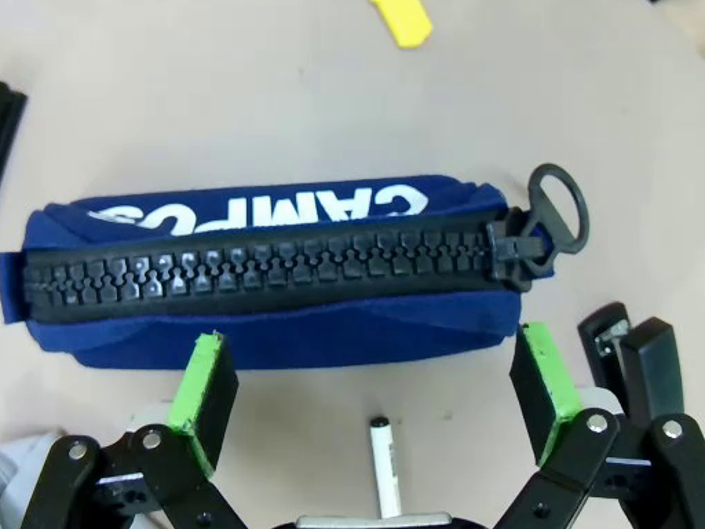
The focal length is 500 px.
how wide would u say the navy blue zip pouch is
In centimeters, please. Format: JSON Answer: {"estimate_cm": 8.1}
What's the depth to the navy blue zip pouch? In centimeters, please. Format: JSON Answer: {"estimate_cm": 18.5}
